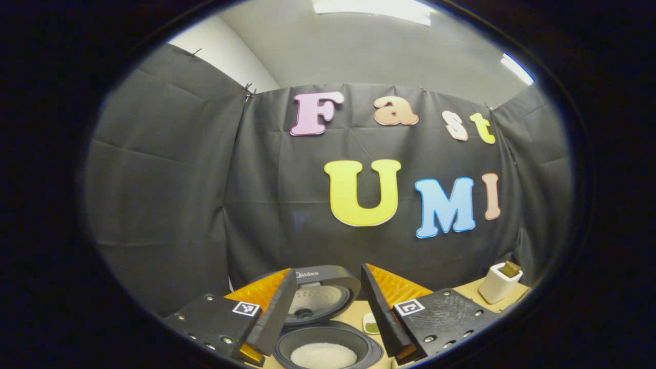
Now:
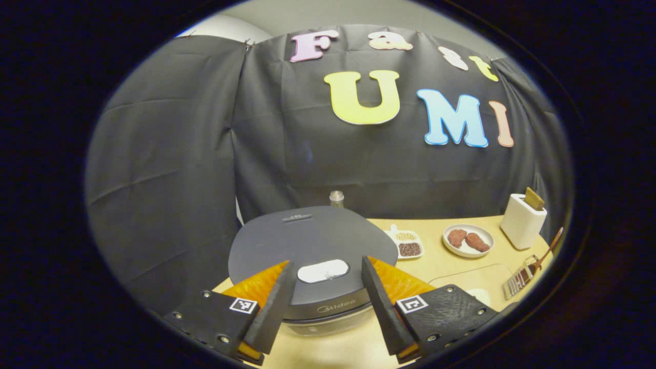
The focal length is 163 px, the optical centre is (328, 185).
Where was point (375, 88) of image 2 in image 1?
[376, 184]
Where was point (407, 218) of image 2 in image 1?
hidden
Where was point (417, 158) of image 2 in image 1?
[407, 251]
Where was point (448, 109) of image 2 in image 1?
[442, 199]
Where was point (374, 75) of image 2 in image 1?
[376, 166]
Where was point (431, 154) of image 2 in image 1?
[420, 246]
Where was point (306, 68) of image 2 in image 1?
[306, 149]
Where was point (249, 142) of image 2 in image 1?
[242, 226]
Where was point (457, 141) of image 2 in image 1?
[446, 231]
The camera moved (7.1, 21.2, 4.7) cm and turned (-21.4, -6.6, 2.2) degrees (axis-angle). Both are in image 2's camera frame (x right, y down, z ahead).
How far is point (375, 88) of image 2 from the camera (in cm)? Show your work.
In image 1: (376, 184)
Lens distortion: too large to triangulate
Depth ≈ 57.7 cm
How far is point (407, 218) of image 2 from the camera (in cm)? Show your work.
In image 1: hidden, so can't triangulate
Depth ≈ 66.7 cm
